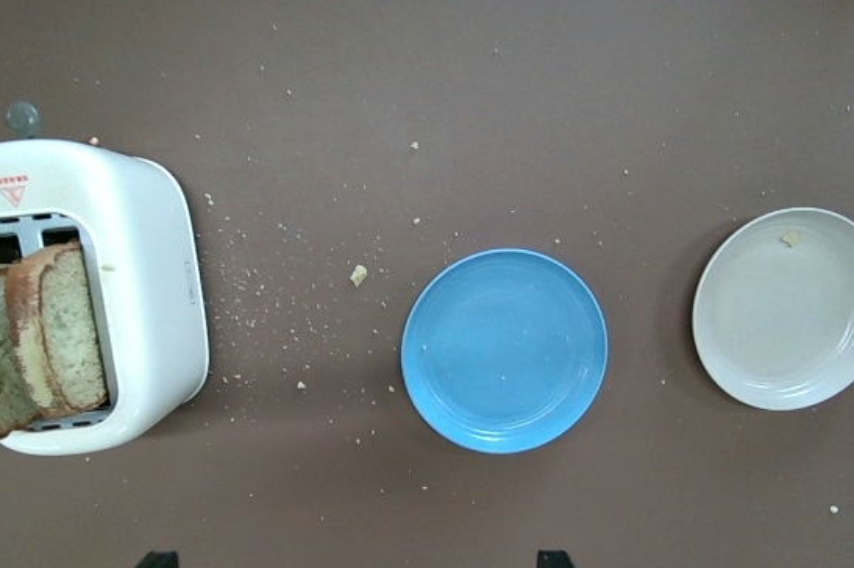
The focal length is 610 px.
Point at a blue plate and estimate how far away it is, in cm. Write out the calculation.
Pixel: (506, 340)
Opposite edges: (402, 351), (606, 351)
Size in pixels = 606 − 402 = 204 px
True size ≈ 19.8 cm
Depth = focal length × true size ÷ size in pixels = 610 × 19.8 ÷ 204 = 59.2 cm
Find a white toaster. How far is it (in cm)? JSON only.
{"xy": [16, 197], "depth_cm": 40.2}
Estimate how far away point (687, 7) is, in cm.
55.5
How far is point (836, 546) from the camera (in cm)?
64.8
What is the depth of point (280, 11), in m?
0.541
